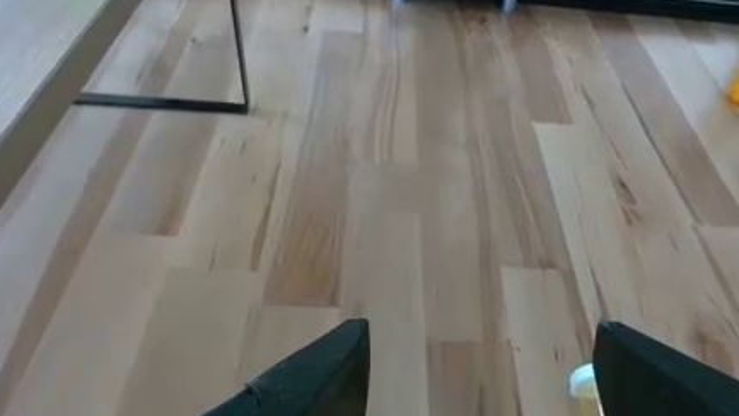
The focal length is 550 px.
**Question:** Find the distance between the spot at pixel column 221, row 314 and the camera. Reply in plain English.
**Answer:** From where the picture was taken, the spot at pixel column 221, row 314 is about 27.9 cm away.

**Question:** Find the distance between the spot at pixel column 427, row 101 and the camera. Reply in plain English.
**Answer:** From where the picture was taken, the spot at pixel column 427, row 101 is about 41.8 cm away.

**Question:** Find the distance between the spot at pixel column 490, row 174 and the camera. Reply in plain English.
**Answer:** From where the picture was taken, the spot at pixel column 490, row 174 is about 36.0 cm away.

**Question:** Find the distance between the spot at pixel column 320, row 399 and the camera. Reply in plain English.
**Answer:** From where the picture was taken, the spot at pixel column 320, row 399 is about 7.2 cm away.

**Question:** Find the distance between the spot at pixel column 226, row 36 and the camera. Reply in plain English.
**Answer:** From where the picture was taken, the spot at pixel column 226, row 36 is about 47.3 cm away.

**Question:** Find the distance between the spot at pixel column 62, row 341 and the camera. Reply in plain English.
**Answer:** From where the picture was taken, the spot at pixel column 62, row 341 is about 26.7 cm away.

